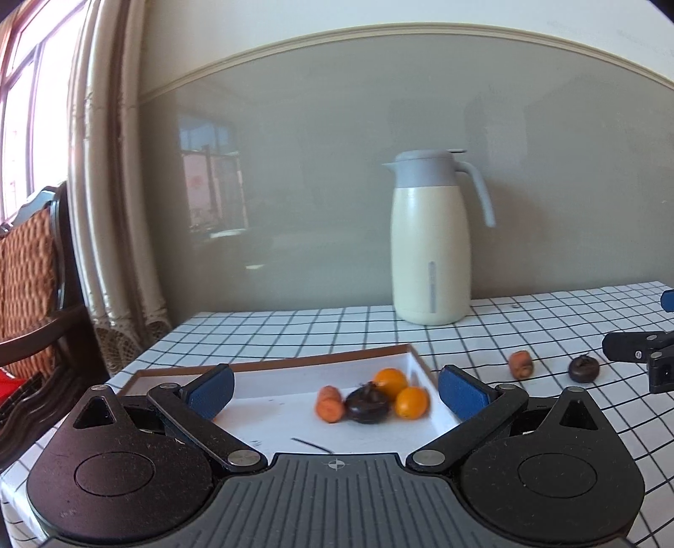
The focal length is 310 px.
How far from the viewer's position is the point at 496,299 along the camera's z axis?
55.5 cm

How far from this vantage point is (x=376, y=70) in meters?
0.497

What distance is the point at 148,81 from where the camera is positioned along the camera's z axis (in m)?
0.559

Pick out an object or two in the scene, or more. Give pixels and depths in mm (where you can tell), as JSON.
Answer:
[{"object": "grey lid", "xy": [424, 155], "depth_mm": 422}, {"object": "shallow brown-rimmed white box", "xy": [270, 365], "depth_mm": 335}, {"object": "dark mangosteen", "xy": [367, 404], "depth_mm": 280}, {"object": "reddish-orange fruit", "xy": [329, 404], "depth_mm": 286}, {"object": "wooden wicker-backed chair", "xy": [30, 291]}]

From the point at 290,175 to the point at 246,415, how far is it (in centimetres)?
45.0

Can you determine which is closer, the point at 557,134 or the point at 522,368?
the point at 522,368

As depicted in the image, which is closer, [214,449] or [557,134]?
[214,449]

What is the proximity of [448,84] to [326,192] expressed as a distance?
1.074 ft

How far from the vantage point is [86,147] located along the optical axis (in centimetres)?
46.1

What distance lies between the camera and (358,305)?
62.9cm

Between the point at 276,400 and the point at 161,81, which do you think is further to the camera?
the point at 161,81

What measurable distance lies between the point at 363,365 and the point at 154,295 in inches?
20.86

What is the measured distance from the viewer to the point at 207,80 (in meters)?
0.543

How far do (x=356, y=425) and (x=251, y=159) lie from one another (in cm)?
52.9

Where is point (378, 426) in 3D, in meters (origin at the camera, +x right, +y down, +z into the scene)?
(0.040, 0.128, 0.279)

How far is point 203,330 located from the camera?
561mm

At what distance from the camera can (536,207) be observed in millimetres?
520

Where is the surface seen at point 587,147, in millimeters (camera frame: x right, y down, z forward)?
(537, -307, 458)
